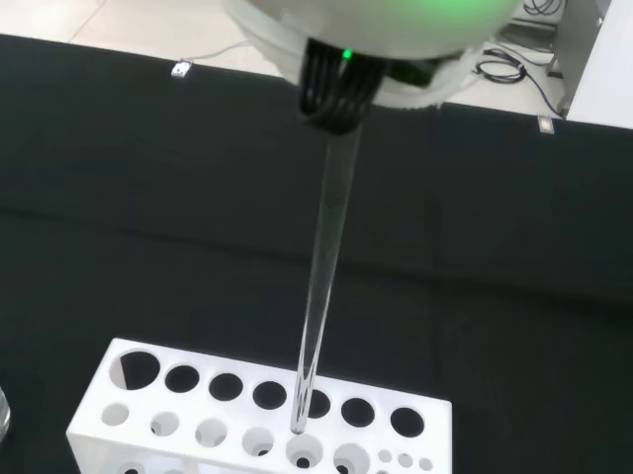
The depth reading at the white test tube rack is 0.371 meters.
